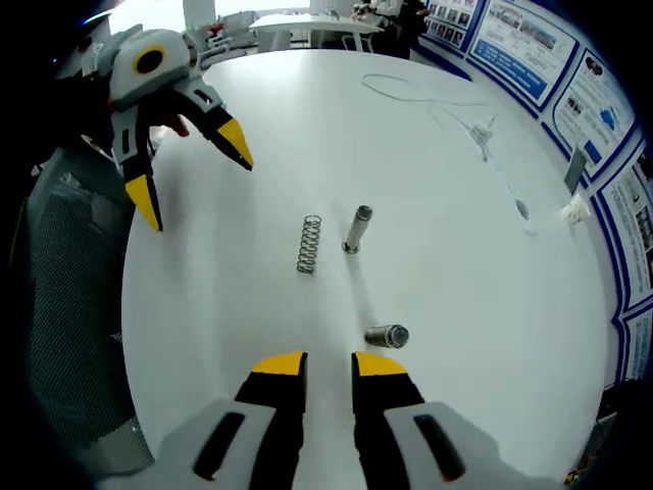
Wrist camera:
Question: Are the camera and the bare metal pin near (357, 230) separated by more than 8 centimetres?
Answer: yes

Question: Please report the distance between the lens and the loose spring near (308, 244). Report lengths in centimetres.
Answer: Its depth is about 19.3 centimetres.

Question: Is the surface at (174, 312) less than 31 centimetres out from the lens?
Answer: yes

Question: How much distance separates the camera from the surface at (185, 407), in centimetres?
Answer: Close to 12.0 centimetres.

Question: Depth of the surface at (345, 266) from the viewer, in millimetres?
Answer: 189 millimetres from the camera.

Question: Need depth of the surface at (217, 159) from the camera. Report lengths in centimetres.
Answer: Close to 22.6 centimetres.

